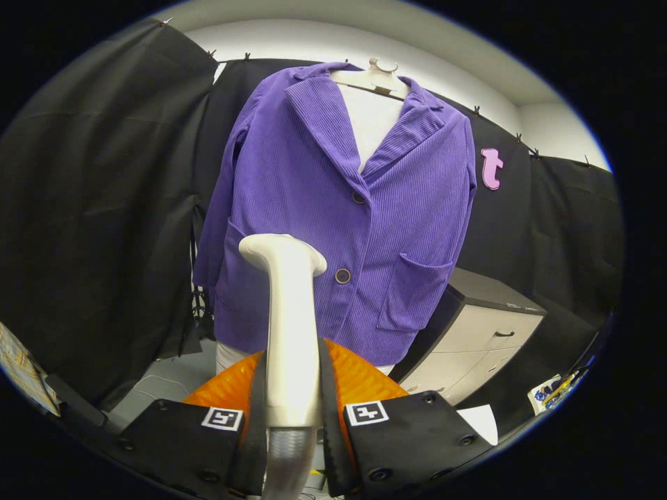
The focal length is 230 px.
1. Any garment steamer in view? True or false?
True
2. Depth of the surface at column 178, row 248 from the viewer? No need to be exact.
899 millimeters
3. How far away from the viewer does the purple jacket at column 331, row 209 sit? No need to be exact. It may not be in the frame, in which case answer 'None'.
314 millimeters
